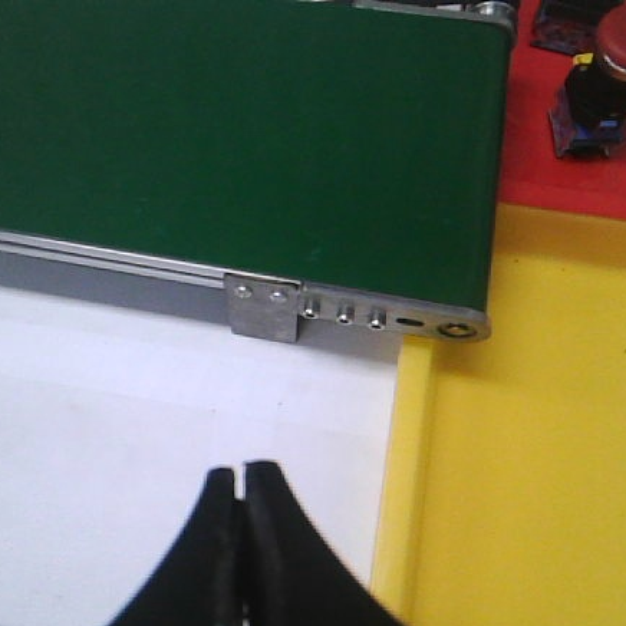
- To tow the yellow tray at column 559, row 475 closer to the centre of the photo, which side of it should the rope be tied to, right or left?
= left
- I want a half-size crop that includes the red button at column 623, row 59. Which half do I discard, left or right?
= left
